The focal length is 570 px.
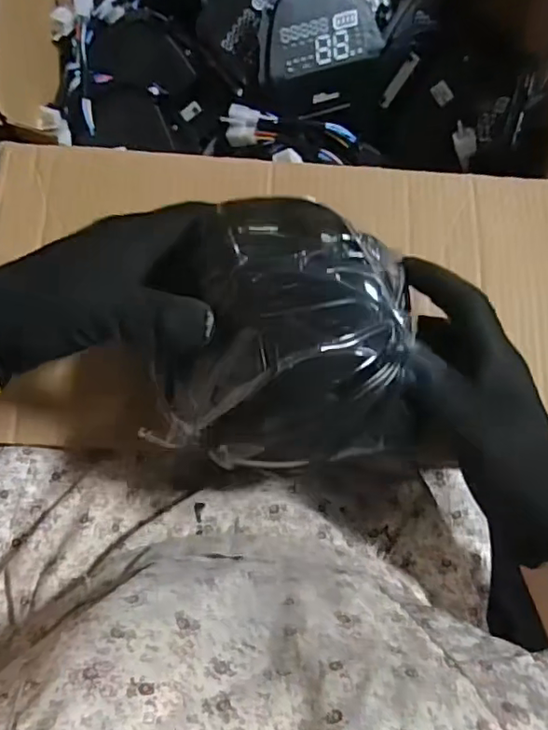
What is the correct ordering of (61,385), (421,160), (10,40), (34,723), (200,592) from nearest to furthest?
(34,723) → (200,592) → (61,385) → (10,40) → (421,160)

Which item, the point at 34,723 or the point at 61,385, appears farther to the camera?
the point at 61,385

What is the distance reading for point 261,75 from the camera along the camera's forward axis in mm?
555

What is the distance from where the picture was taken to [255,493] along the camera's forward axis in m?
0.358

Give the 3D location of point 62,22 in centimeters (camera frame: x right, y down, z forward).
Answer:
(-20.0, -32.4, 53.7)

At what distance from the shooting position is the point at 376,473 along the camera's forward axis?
1.281ft

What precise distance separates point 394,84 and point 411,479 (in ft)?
1.367

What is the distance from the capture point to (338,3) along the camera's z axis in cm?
54.9

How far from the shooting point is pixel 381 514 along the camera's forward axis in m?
0.376

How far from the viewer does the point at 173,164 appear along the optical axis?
1.351ft

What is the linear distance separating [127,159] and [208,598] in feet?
1.004

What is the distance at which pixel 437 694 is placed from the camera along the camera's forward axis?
208 millimetres

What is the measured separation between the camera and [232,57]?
57.4 centimetres

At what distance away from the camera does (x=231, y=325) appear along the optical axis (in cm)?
25.1

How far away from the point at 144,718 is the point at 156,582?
0.244 ft

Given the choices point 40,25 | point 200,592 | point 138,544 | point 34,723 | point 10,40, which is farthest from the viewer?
point 40,25

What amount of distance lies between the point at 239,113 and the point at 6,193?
282 millimetres

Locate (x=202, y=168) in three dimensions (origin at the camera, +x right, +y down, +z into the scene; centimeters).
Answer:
(-5.2, -14.2, 41.2)

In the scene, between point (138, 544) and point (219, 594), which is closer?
point (219, 594)

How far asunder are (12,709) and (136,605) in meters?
0.061

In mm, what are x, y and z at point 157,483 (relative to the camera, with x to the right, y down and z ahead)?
(-77, 78, 369)

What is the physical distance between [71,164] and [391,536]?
0.338m
